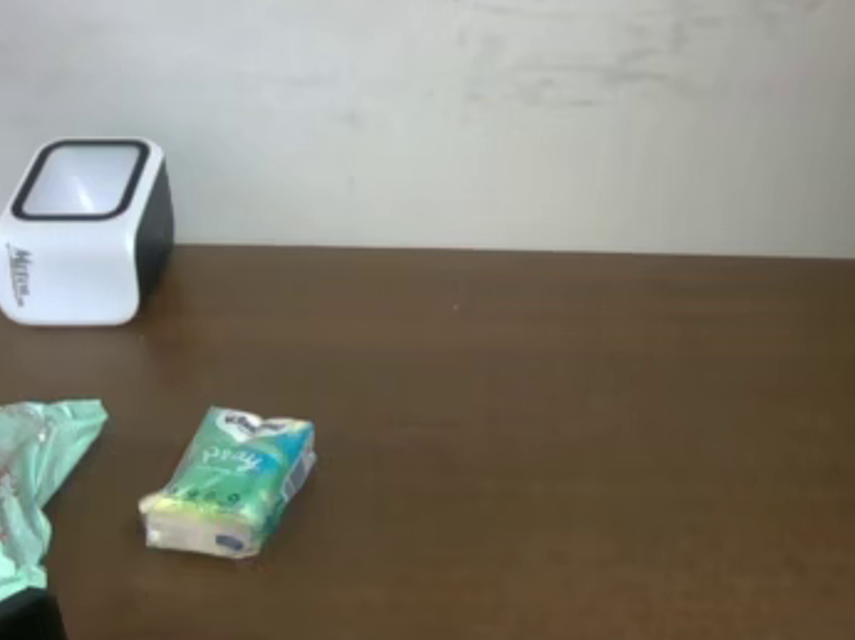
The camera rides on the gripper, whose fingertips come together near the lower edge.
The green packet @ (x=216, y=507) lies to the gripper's left.
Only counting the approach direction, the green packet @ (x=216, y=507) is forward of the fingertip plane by 0.19 meters.
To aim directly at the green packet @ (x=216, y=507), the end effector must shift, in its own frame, down.
